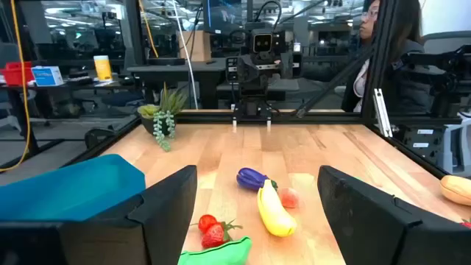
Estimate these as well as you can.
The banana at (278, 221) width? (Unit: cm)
It measures about 3 cm.
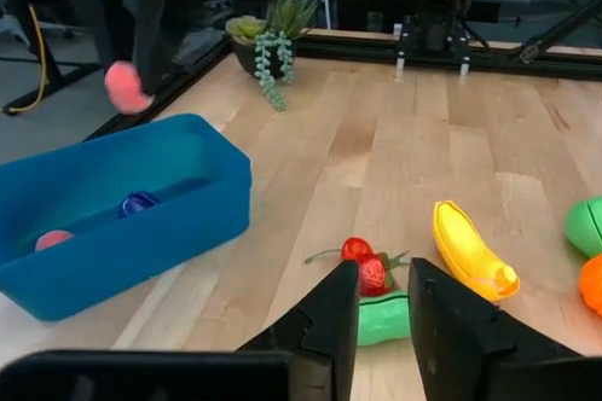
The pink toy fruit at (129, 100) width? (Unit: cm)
It measures about 2 cm.
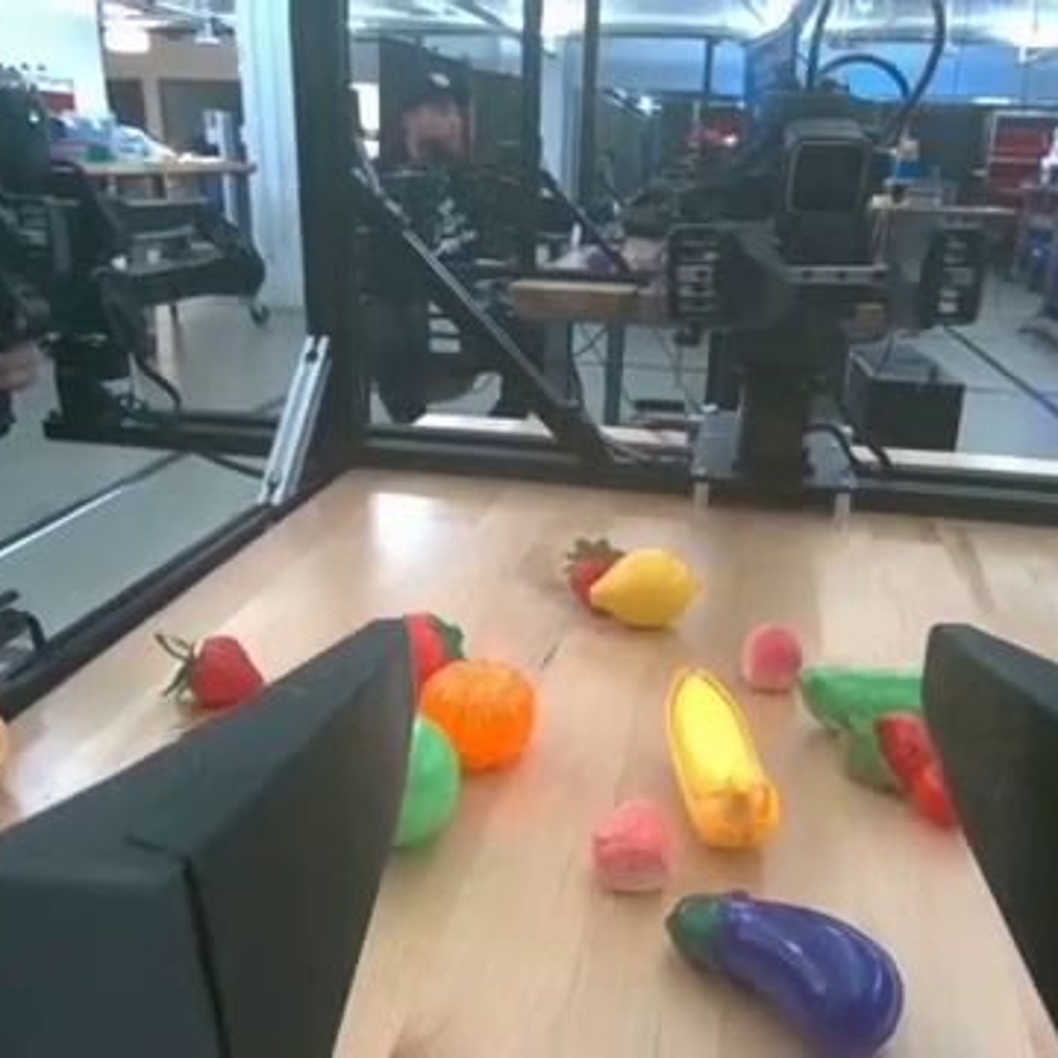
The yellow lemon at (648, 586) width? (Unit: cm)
It measures about 5 cm.
